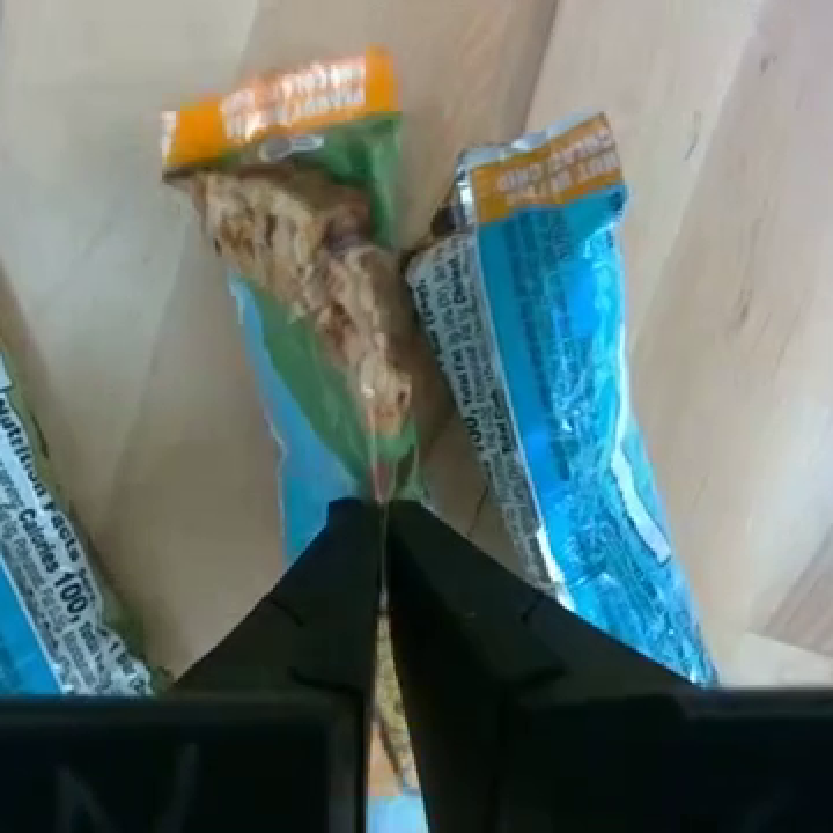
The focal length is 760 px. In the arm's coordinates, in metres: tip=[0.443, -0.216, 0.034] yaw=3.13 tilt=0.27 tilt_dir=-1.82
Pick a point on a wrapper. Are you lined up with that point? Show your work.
Wrapper: at (376, 473)
Spot straight below the gripper: (367, 488)
Error right in the image ≈ -0.003 m
Error up in the image ≈ 0.009 m
Image right, in the arm's axes = (cos(yaw), sin(yaw)) = (cos(3.13), sin(3.13)) = (-1.000, 0.012)
Image up, in the arm's axes = (-sin(yaw), cos(yaw)) = (-0.012, -1.000)
Move = error right × image right + error up × image up = -0.003 × (-1.000, 0.012) + 0.009 × (-0.012, -1.000) = (0.003, -0.009) m
New position = tip + move = (0.443, -0.216) + (0.003, -0.009) = (0.446, -0.225) m
Distance to move = √(0.003² + (-0.009)²) = 0.009 m
Lined up (within 0.02 m)? 0.009 < 0.02, so yes
